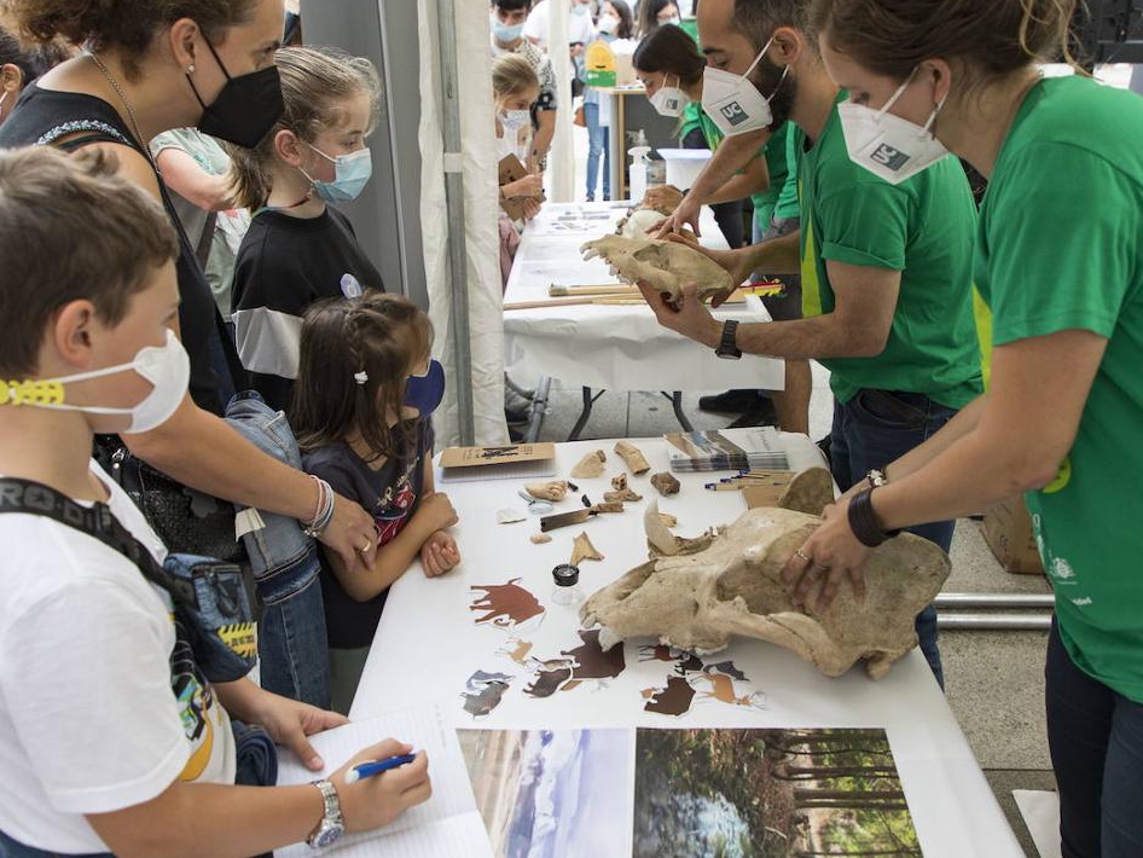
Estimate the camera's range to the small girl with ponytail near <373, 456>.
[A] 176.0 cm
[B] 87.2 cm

A

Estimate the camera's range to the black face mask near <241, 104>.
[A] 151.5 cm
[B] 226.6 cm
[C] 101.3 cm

A

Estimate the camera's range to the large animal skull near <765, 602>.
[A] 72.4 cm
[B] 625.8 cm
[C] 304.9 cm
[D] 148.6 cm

D

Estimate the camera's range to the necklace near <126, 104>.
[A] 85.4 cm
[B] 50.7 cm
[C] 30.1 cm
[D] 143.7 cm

D

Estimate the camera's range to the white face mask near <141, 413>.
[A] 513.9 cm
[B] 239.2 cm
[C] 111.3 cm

C

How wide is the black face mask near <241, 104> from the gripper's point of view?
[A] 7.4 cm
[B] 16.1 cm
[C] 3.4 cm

B

